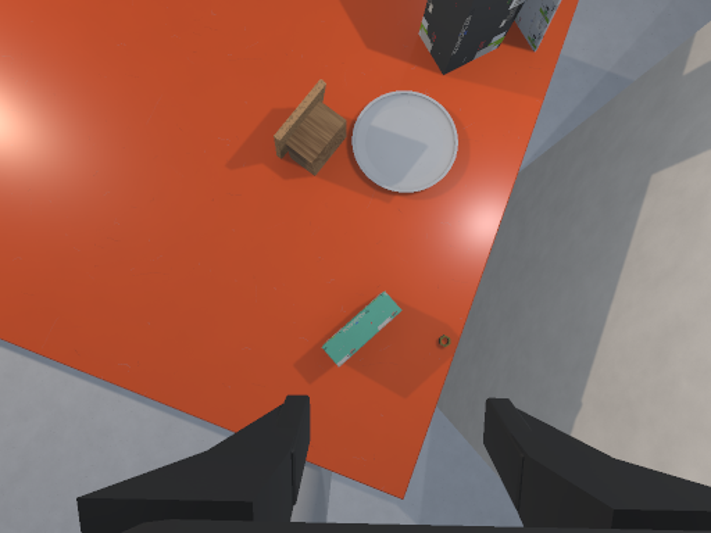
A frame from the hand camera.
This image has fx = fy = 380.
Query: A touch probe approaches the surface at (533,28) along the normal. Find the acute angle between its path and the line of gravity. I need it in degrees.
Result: 76 degrees
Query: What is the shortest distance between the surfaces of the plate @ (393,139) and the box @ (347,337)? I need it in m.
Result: 0.130 m
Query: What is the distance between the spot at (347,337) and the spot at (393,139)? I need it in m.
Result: 0.265 m
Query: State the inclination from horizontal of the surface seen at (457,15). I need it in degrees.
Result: 90 degrees
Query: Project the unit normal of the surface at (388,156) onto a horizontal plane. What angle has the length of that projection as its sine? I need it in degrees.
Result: 0 degrees
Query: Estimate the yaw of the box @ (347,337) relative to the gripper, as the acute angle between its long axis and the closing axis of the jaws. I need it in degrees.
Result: 42 degrees
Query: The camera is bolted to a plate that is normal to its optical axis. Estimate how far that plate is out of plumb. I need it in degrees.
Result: 84 degrees
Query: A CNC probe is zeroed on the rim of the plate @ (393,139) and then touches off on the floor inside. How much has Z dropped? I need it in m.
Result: 0.008 m
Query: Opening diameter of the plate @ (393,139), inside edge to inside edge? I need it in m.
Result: 0.130 m
